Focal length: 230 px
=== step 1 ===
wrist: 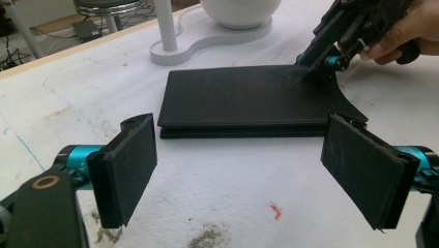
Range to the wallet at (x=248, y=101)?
222 millimeters
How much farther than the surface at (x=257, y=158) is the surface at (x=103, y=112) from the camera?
47 millimeters
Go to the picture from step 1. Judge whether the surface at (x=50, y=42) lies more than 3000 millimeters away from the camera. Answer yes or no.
no
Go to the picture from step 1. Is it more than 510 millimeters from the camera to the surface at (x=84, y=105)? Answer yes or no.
no
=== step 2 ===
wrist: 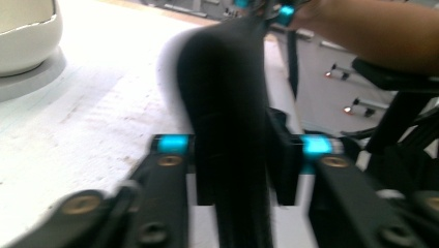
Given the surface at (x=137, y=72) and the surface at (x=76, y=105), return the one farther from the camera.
the surface at (x=137, y=72)
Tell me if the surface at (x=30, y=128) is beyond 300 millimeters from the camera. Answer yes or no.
no
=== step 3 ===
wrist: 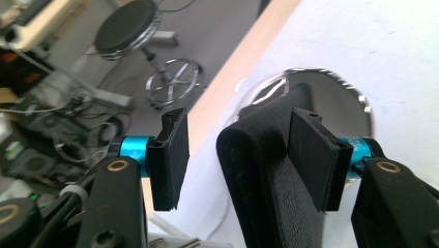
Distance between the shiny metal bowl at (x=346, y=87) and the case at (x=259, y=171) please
169 millimeters
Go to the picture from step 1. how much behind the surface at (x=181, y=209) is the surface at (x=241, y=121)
42 millimeters
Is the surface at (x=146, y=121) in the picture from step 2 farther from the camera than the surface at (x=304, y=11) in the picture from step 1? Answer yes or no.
no
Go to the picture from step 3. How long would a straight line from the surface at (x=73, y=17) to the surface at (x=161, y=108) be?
815 millimeters
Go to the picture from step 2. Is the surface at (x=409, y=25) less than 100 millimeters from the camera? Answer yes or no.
no
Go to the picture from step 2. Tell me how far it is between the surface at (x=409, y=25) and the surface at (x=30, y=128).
447 millimeters
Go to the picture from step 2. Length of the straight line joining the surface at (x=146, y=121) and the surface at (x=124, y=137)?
31 millimeters
